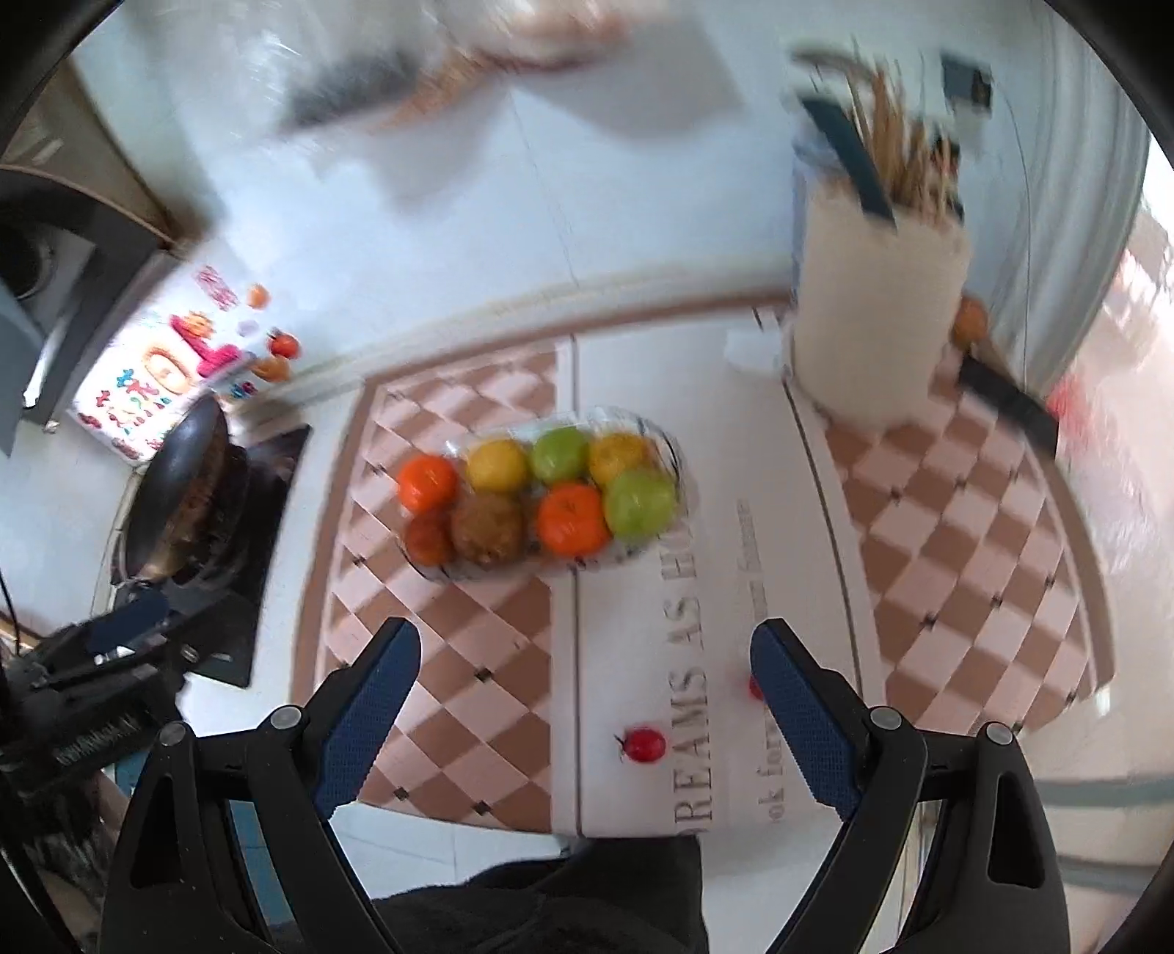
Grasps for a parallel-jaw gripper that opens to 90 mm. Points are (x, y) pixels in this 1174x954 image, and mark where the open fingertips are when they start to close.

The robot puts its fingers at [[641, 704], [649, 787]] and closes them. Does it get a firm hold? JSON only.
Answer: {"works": true}

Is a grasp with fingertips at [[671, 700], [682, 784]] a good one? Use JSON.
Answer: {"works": false, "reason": "slips"}

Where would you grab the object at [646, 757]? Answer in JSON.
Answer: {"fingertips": [[634, 717], [659, 773]]}

